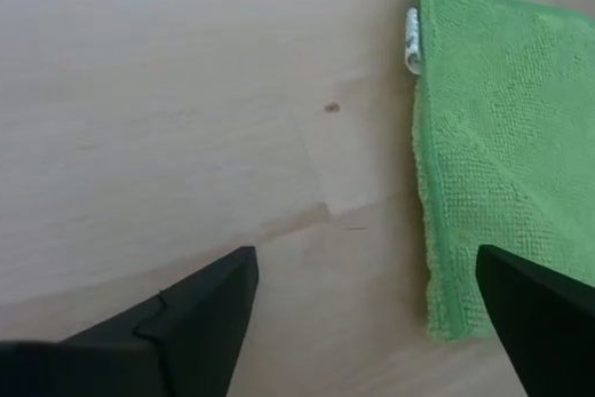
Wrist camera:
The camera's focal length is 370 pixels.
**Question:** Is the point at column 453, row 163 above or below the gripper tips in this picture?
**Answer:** In the picture, the point at column 453, row 163 is above the gripper tips.

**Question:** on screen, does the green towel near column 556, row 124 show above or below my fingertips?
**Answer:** The green towel near column 556, row 124 appears above the fingertips in the camera image.

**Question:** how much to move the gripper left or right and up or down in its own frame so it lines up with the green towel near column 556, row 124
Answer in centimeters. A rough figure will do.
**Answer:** Move the gripper 9 centimeters right and 3 centimeters up.

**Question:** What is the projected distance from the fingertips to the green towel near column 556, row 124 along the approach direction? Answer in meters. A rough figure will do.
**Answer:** Around 0.07 meters forward.

